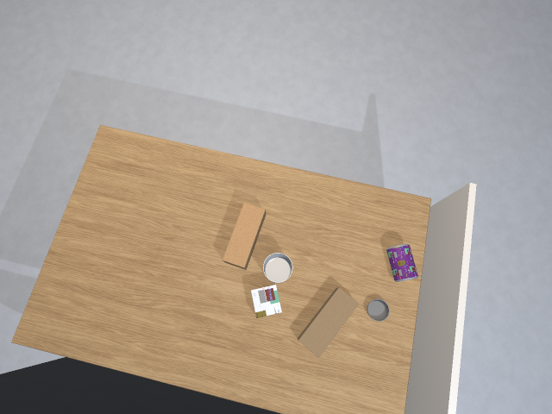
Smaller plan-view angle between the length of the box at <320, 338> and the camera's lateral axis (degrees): 50
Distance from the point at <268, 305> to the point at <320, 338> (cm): 18.2
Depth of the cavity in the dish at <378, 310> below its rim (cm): 2.3
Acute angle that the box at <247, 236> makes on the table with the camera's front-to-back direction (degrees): 18
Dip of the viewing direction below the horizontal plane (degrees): 75
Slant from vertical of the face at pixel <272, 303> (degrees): 90
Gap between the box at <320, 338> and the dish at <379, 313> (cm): 3.7
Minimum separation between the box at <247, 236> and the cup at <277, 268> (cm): 5.3
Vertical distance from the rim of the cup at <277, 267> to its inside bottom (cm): 9.1
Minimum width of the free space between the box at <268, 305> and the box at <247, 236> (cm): 7.0
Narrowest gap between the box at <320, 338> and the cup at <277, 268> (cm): 13.8
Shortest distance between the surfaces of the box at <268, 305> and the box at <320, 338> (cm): 8.9
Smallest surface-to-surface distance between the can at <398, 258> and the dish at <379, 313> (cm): 7.2
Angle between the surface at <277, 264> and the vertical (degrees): 90
